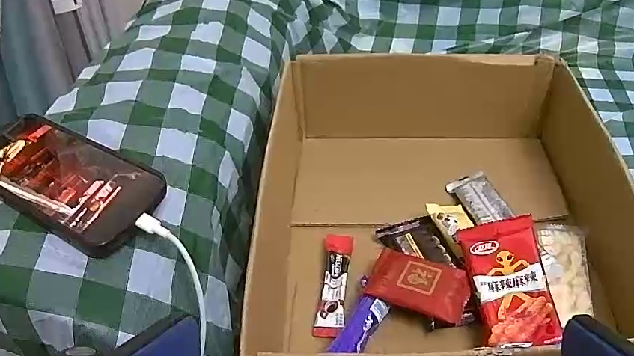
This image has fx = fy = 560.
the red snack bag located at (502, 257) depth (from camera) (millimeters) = 426
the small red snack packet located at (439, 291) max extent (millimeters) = 76
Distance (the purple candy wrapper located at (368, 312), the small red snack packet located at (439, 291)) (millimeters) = 55
